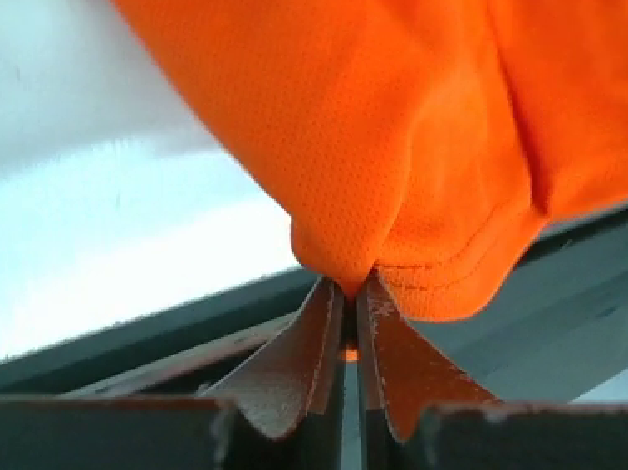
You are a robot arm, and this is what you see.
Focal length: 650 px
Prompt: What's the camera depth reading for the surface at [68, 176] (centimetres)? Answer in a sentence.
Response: Seen from the camera, the surface at [68, 176] lies at a depth of 17.3 centimeters.

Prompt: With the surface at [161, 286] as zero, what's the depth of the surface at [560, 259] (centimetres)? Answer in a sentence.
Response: The distance from the camera to the surface at [560, 259] exceeds that to the surface at [161, 286] by 10.8 centimeters.

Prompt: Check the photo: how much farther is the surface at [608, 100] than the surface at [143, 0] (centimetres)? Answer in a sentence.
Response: Measured from the camera, the surface at [608, 100] sits behind the surface at [143, 0] by 5.6 centimeters.

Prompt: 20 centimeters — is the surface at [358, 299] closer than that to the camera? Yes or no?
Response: Yes.

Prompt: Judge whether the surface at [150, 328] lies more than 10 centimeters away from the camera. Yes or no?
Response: Yes.

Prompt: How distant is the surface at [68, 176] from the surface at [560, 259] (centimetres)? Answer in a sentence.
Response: The estimated distance from the surface at [68, 176] to the surface at [560, 259] is 23.4 centimeters.

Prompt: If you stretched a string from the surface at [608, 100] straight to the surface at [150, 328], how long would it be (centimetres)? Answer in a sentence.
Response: The actual distance between the surface at [608, 100] and the surface at [150, 328] is close to 16.4 centimeters.

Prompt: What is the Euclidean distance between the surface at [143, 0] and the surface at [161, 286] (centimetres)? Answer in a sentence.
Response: The distance separating the surface at [143, 0] and the surface at [161, 286] is roughly 9.2 centimeters.

